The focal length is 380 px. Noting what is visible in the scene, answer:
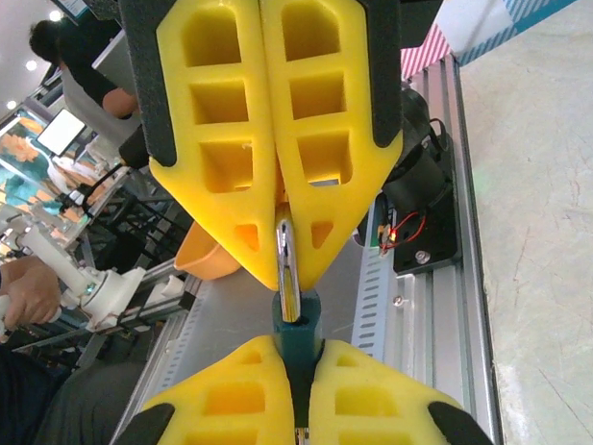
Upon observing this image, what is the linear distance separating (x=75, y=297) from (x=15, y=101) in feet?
13.08

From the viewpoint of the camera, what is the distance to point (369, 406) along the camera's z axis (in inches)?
2.77

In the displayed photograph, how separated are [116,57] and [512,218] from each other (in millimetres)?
867

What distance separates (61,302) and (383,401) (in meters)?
0.97

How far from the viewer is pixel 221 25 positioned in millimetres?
72

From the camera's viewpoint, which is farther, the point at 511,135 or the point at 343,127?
the point at 511,135

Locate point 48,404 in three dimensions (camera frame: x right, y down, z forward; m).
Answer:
(-0.518, 0.380, 0.780)

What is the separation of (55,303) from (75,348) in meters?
2.33

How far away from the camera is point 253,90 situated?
0.07 metres

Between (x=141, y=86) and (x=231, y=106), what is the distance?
0.02 metres

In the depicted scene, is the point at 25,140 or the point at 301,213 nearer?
the point at 301,213

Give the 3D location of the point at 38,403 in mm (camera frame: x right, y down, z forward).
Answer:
(-530, 372, 768)

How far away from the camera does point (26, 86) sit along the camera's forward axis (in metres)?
3.80

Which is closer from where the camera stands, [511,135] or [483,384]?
[483,384]

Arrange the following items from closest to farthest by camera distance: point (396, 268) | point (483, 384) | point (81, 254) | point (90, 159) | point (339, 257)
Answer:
point (483, 384)
point (396, 268)
point (339, 257)
point (81, 254)
point (90, 159)

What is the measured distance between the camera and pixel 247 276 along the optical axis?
0.61 meters

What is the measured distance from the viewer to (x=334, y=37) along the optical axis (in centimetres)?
7.3

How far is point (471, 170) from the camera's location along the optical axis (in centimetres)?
41.8

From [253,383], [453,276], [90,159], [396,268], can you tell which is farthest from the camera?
[90,159]

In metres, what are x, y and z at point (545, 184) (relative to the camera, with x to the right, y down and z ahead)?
(0.226, -0.035, 0.341)

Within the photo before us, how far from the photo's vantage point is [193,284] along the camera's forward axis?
0.74m

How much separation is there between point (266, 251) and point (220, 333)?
1.701 feet

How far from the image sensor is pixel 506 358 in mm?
274
